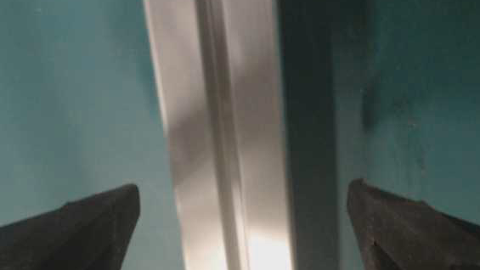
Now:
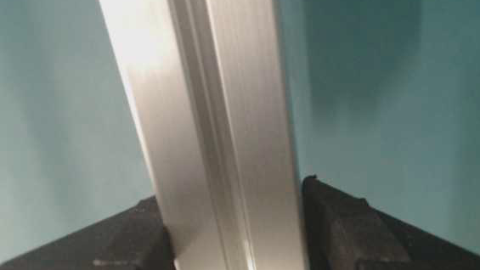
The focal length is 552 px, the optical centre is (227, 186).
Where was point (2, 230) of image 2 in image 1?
out of view
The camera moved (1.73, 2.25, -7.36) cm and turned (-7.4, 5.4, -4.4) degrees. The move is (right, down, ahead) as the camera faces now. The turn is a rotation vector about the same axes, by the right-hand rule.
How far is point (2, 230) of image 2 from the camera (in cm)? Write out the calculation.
Match in image 1: out of view, so can't triangulate
Depth ≈ 29.5 cm
